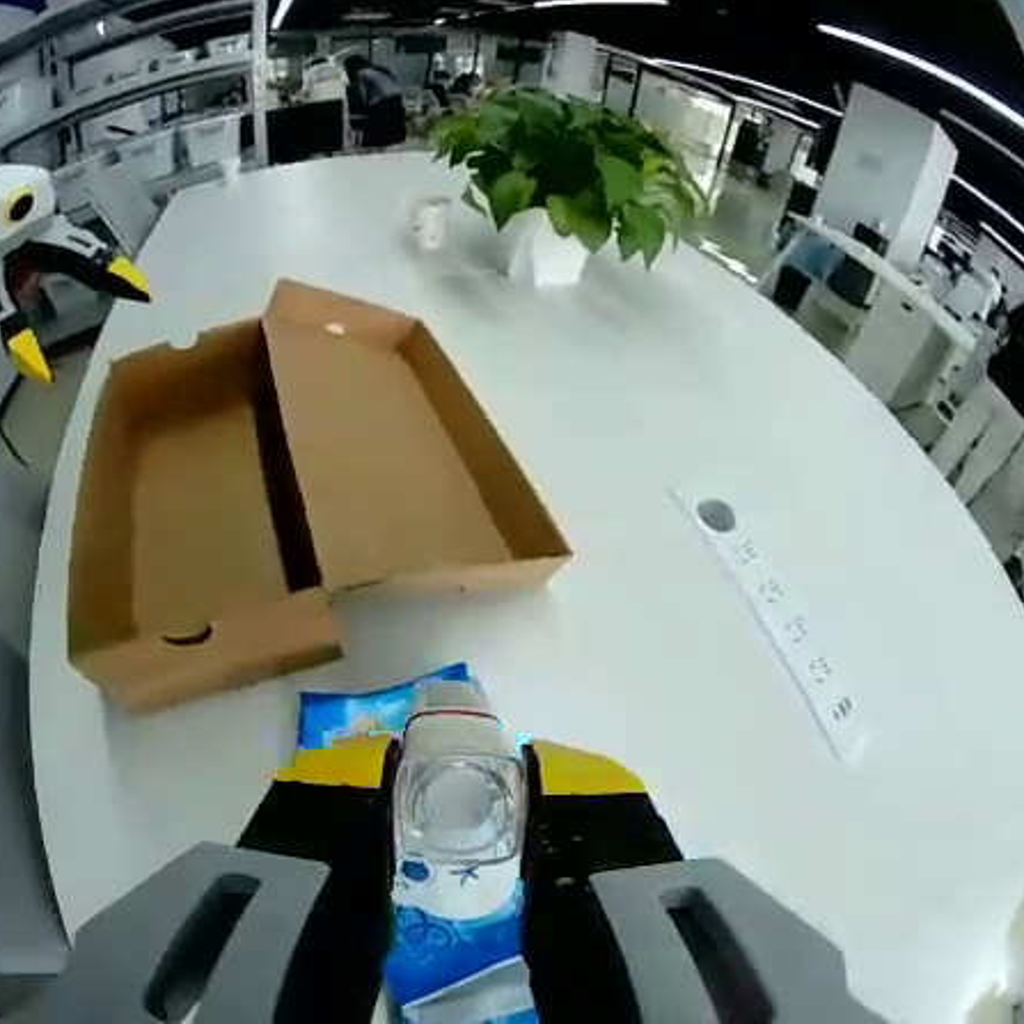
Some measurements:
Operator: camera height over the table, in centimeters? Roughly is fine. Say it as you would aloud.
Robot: thirty centimetres
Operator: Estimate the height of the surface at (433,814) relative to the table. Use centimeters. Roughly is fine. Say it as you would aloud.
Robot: nineteen centimetres
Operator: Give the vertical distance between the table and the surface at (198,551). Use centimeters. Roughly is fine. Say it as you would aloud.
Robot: zero centimetres
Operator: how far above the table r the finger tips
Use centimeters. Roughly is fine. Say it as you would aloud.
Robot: sixteen centimetres
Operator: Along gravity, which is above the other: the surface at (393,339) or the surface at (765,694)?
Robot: the surface at (393,339)
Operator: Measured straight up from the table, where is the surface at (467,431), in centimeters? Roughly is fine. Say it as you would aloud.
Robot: three centimetres
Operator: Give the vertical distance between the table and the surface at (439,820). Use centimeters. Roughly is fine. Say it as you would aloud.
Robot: nineteen centimetres
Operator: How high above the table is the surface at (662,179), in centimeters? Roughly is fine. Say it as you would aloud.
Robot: twenty-one centimetres
